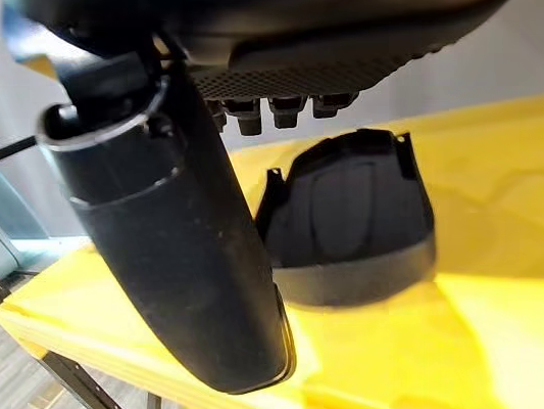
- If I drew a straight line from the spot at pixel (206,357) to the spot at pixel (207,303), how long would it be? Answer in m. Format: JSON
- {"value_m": 0.017}
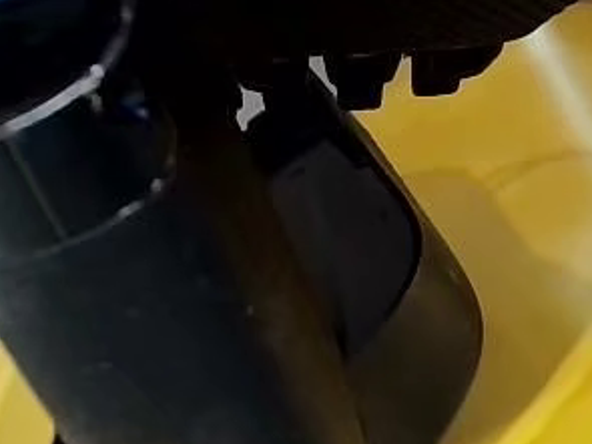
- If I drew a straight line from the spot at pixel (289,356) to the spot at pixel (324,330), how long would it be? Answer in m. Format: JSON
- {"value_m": 0.007}
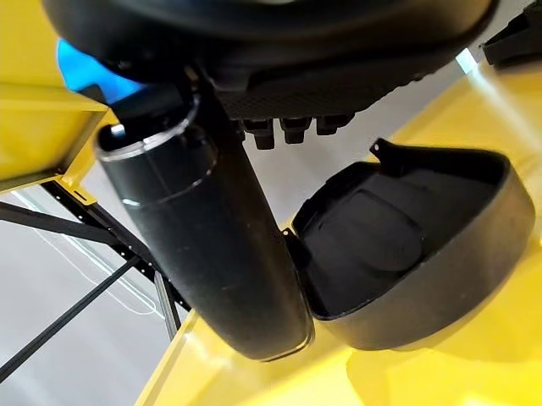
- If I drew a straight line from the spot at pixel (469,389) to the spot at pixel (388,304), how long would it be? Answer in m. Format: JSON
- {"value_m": 0.053}
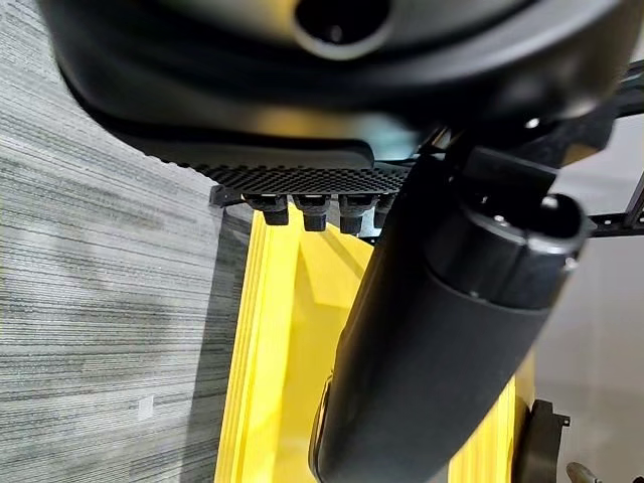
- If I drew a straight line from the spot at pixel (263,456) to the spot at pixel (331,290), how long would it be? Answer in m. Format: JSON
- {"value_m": 0.336}
